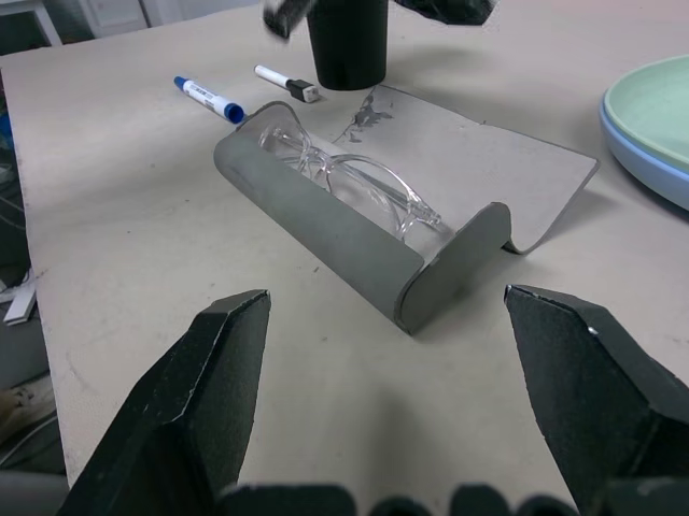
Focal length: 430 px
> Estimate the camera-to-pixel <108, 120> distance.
0.352 metres
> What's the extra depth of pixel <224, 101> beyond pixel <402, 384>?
0.190 metres
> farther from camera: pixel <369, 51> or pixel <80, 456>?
pixel <369, 51>
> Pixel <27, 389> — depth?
0.991 metres
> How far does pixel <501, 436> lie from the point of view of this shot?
0.119 metres
